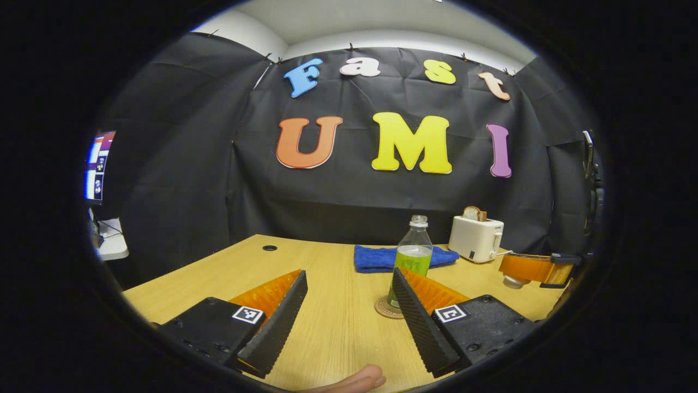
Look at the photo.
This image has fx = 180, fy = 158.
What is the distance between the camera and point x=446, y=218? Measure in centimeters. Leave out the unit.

61.8

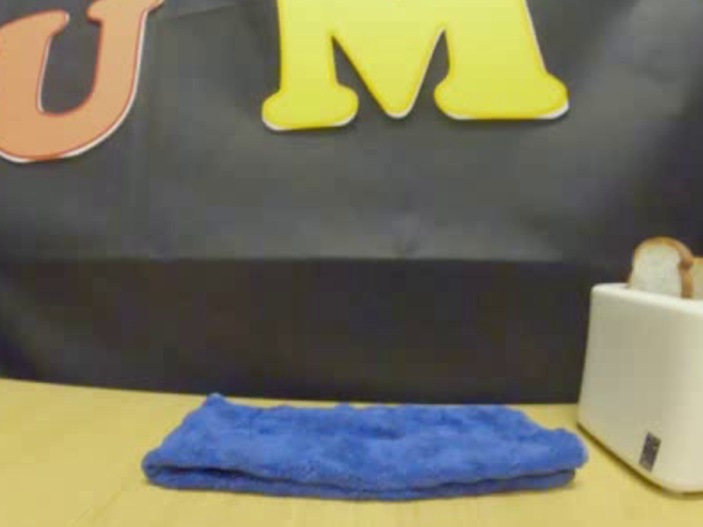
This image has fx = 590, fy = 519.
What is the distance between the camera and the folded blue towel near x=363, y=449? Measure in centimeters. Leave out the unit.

45.7

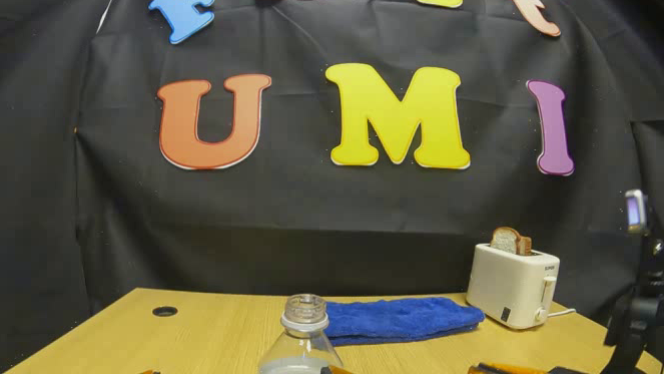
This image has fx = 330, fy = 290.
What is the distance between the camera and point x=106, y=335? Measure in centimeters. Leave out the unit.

36.2

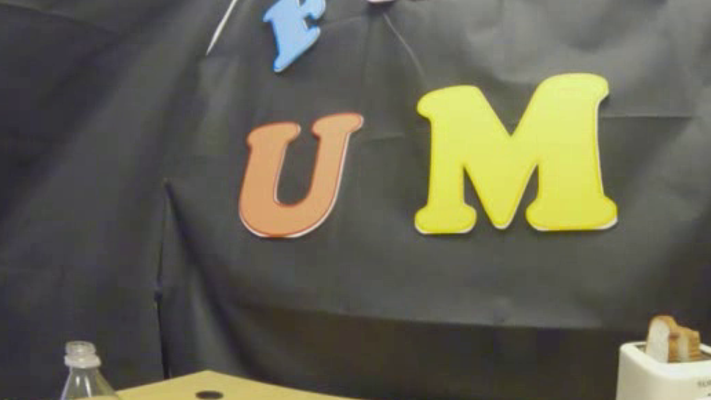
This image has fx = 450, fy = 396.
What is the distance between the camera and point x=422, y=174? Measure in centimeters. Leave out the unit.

82.1

